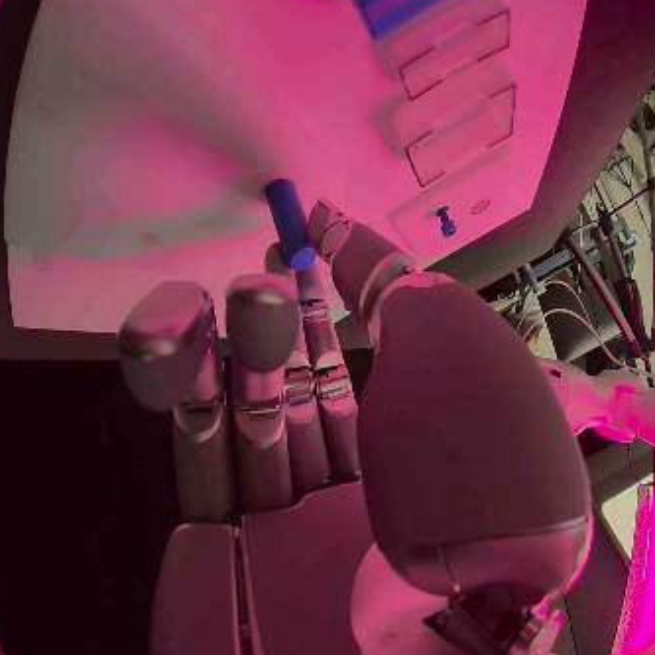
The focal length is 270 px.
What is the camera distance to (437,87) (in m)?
0.096

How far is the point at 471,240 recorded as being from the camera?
1.004 ft

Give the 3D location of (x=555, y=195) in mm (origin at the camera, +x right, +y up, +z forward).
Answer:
(312, 152, 262)

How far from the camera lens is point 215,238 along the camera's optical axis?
16.3 centimetres

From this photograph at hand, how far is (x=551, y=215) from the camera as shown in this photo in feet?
1.065

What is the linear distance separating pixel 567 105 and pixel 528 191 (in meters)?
0.121

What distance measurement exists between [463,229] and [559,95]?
0.512ft

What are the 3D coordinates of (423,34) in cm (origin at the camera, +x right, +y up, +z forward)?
(3.5, 9.8, 7.9)

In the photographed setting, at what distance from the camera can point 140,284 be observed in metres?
0.164

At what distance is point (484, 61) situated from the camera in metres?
0.083

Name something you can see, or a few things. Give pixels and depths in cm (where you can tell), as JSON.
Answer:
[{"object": "board", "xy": [148, 113]}, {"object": "peg", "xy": [288, 221], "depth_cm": 12.7}]

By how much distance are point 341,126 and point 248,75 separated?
0.053 metres

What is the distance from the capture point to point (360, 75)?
0.099 m

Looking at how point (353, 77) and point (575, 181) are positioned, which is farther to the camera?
point (575, 181)

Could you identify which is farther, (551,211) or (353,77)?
(551,211)

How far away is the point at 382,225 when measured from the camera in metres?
0.212

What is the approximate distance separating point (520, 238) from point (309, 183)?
426 mm

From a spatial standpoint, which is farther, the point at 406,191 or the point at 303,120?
the point at 406,191
